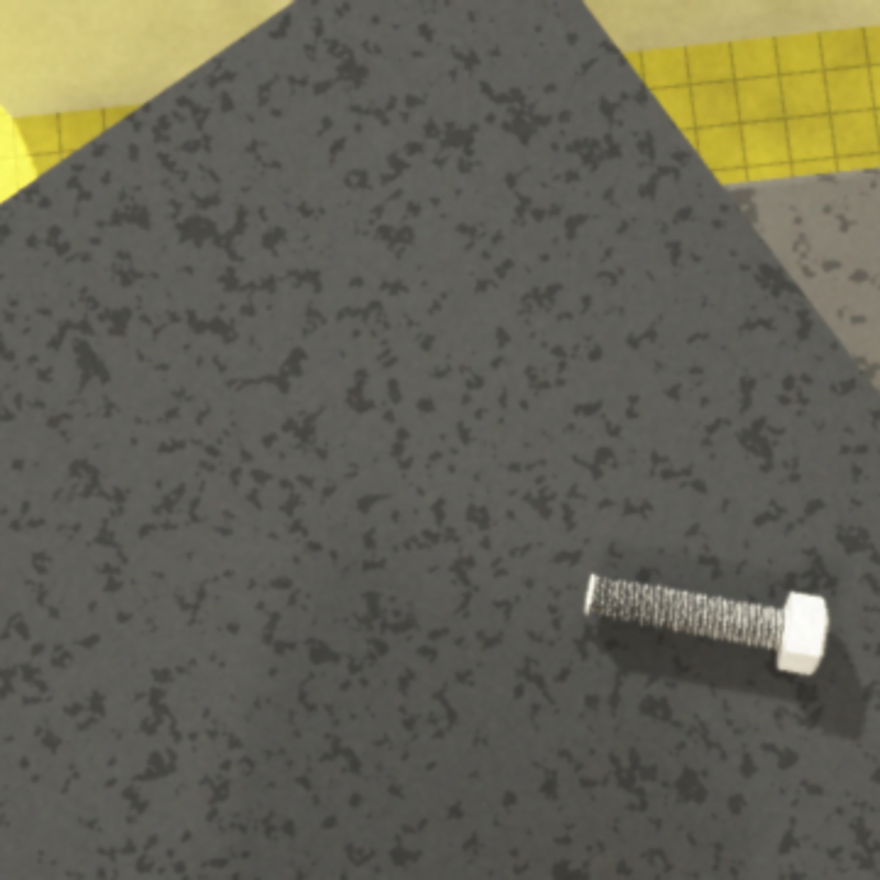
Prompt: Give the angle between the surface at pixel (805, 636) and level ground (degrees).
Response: 1 deg

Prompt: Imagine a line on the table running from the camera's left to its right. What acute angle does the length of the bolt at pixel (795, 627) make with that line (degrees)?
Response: 11 deg

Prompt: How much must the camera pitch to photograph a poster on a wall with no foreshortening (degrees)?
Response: 82 deg

